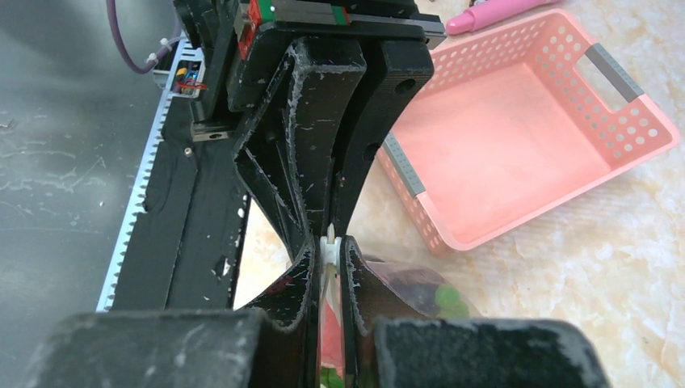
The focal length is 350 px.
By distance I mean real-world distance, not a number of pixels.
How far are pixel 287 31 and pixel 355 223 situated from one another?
0.313 metres

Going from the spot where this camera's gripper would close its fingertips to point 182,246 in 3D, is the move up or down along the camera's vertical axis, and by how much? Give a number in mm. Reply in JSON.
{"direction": "down", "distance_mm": 33}

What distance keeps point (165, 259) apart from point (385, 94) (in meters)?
0.333

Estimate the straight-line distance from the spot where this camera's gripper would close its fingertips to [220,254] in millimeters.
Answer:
261

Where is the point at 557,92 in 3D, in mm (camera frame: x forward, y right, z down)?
(469, 292, -141)

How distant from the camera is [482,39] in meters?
0.407

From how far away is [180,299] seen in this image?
35.3 centimetres

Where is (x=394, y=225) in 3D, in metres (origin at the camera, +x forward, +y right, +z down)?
(0.399, 0.059, 0.033)

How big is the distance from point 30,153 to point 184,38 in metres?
0.234

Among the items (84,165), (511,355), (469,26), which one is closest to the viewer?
(511,355)

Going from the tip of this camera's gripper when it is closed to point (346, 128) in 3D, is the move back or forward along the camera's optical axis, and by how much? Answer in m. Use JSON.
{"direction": "back", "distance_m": 0.019}

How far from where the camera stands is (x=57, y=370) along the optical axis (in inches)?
1.17

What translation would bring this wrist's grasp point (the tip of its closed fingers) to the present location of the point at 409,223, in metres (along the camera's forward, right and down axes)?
(0.251, 0.080, 0.011)

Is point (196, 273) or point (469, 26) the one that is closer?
point (196, 273)

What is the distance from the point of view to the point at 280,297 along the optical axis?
8.5 cm

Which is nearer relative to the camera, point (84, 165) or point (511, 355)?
point (511, 355)

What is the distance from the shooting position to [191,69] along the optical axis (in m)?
0.458

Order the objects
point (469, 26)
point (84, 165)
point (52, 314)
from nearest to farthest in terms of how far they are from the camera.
point (52, 314) < point (84, 165) < point (469, 26)

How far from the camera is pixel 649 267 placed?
399mm

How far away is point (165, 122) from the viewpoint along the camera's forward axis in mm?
423

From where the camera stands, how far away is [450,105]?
1.517 ft

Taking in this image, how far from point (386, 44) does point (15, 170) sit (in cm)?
47.6

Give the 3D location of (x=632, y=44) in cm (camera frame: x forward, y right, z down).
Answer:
(52.7, 44.3, -23.3)

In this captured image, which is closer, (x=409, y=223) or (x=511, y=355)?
(x=511, y=355)

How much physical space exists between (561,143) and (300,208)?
1.436 ft

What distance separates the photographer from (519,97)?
1.556ft

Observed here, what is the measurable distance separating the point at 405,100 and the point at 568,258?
0.376 meters
